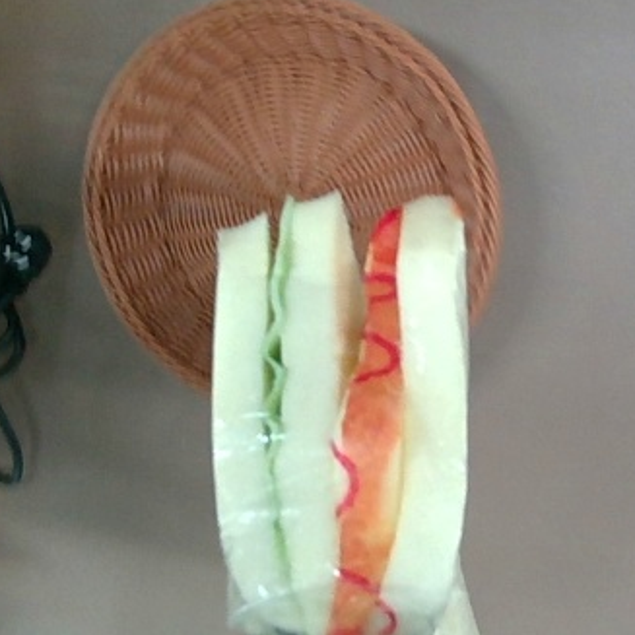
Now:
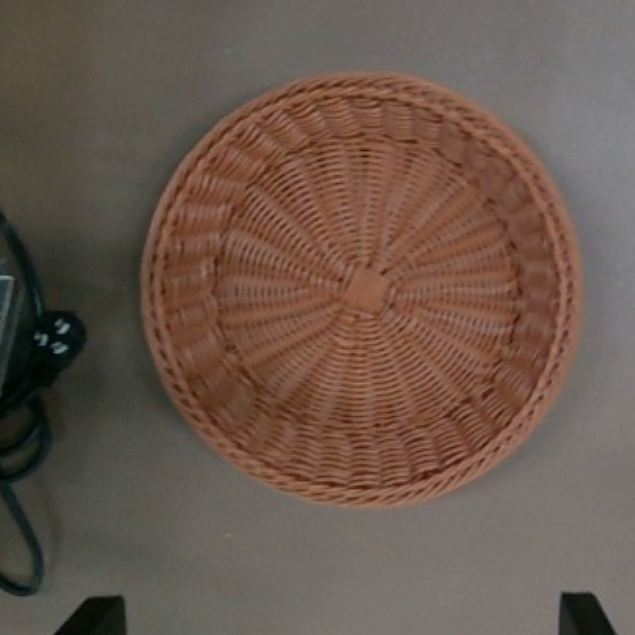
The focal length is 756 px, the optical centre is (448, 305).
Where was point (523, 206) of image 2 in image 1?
[444, 126]
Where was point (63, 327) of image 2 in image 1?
[24, 239]
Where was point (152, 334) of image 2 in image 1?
[93, 247]
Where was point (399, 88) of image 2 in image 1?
[314, 5]
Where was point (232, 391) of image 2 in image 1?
[176, 304]
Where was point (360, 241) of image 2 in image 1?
[290, 160]
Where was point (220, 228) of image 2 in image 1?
[161, 146]
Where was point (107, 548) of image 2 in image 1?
[78, 446]
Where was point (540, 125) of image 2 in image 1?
[474, 43]
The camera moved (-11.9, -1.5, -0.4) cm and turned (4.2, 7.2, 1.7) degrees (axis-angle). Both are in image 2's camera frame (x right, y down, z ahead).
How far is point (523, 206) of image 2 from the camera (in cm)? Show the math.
In image 1: (444, 126)
Lens distortion: small
With the camera's turn undone = (444, 126) rotated by (-4.2, -7.2, -1.7) degrees = (345, 184)
Disparity in x = 345 − 523 = -178 px
Pixels from centre = 345 − 448 = -103 px
Depth = (focal length × move right − pixels from centre × move ahead) ÷ disparity = (756 × (-11.9) − (-103) × (-0.4)) ÷ (-178) = (-8996.4 − 41.2) ÷ (-178) = -9037.6 ÷ (-178) = 50.8 cm
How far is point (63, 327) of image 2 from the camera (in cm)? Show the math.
In image 1: (24, 239)
Lens distortion: small
With the camera's turn undone = (24, 239) rotated by (-4.2, -7.2, -1.7) degrees = (-111, 307)
Disparity in x = -111 − 63 = -174 px
Pixels from centre = -111 − 448 = -559 px
Depth = (focal length × move right − pixels from centre × move ahead) ÷ disparity = (756 × (-11.9) − (-559) × (-0.4)) ÷ (-174) = (-8996.4 − 223.6) ÷ (-174) = -9220 ÷ (-174) = 53.0 cm
